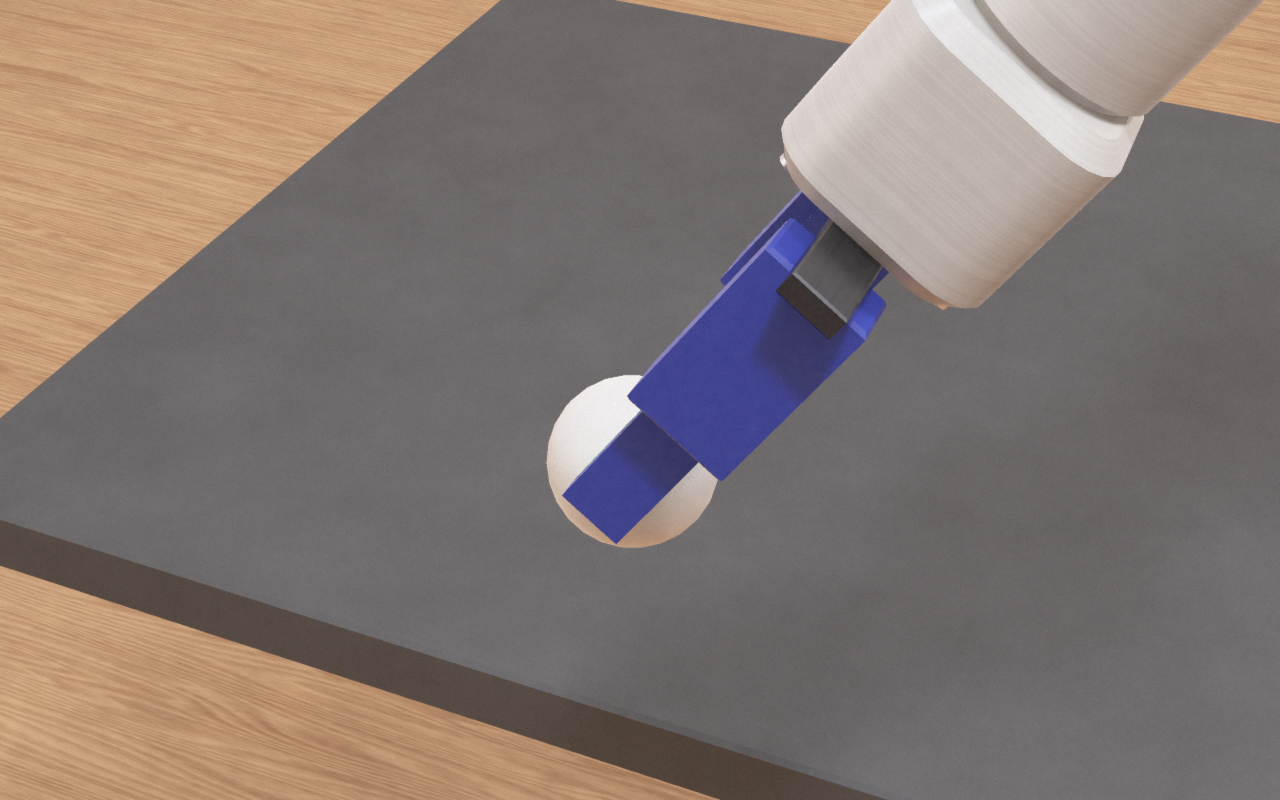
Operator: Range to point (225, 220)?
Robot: The camera is 239.0 cm from point (225, 220).
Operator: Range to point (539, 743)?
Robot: The camera is 171.4 cm from point (539, 743).
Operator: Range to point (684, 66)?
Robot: The camera is 117.7 cm from point (684, 66).
